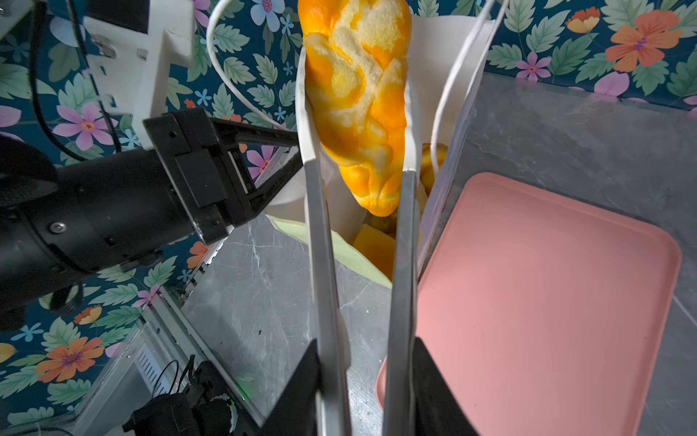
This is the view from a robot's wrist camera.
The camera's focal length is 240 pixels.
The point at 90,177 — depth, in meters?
0.123
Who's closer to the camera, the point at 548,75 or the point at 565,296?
point at 565,296
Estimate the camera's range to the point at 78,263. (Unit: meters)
0.123
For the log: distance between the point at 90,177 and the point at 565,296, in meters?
0.477
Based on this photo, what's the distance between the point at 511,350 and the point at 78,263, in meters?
0.427
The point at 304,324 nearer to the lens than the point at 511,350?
No.
